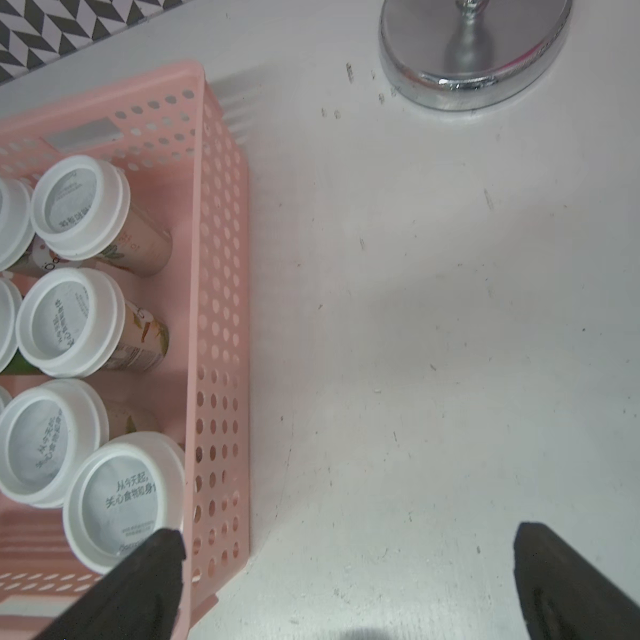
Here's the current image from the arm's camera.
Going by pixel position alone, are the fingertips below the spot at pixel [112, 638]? no
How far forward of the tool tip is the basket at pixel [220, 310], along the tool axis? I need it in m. 0.164 m
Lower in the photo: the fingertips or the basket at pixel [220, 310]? the fingertips
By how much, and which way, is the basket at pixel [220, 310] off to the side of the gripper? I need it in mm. left by 73 mm
